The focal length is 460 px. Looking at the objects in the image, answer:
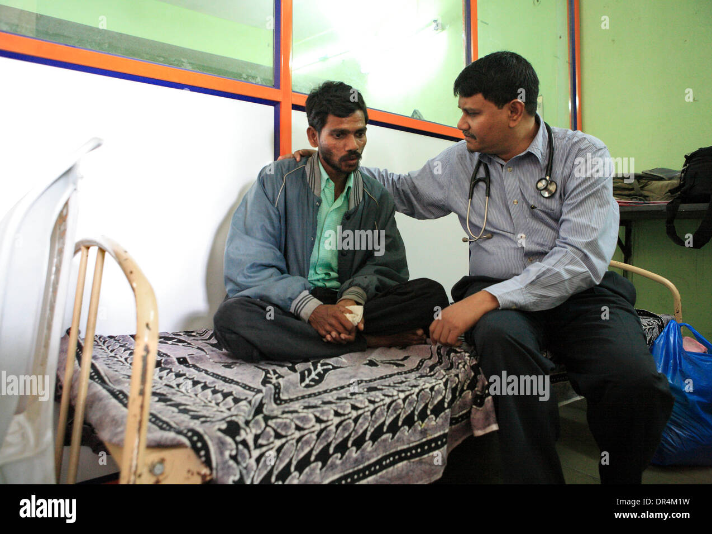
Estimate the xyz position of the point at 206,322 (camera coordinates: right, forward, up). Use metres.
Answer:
(-0.55, 1.72, -0.20)

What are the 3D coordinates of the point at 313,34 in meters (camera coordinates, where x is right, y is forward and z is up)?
(-0.19, 2.03, 1.02)

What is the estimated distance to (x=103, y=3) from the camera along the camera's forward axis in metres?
1.53

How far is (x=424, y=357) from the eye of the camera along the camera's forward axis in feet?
4.40

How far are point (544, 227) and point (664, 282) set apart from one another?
0.96 meters

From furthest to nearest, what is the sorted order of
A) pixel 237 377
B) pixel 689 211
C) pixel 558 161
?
pixel 689 211 → pixel 558 161 → pixel 237 377

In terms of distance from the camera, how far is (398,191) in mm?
1847

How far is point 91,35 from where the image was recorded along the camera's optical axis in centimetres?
147

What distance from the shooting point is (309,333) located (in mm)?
1312

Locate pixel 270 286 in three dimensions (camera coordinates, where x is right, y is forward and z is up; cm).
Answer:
(-26, 141, -6)

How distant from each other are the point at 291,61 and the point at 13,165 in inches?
41.4

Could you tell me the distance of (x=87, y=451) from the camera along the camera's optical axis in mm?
1361

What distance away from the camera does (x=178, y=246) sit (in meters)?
1.64

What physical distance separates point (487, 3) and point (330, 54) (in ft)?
3.83

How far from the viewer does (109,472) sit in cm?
140

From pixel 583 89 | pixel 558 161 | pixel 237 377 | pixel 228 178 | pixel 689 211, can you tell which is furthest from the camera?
pixel 583 89

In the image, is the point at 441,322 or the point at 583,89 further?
the point at 583,89

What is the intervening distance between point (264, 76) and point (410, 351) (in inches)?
48.3

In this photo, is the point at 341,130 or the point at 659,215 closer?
the point at 341,130

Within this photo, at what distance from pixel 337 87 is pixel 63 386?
1235 millimetres

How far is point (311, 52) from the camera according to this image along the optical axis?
2007 mm

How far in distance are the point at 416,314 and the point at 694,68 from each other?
2484 millimetres
